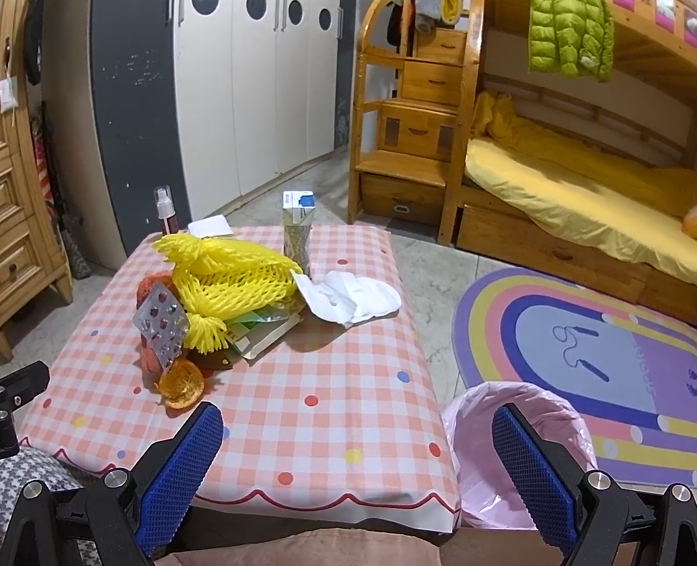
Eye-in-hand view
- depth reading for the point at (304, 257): 43.4 centimetres.
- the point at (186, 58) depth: 106.5 centimetres.
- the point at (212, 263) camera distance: 32.7 centimetres.
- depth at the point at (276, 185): 201.0 centimetres.
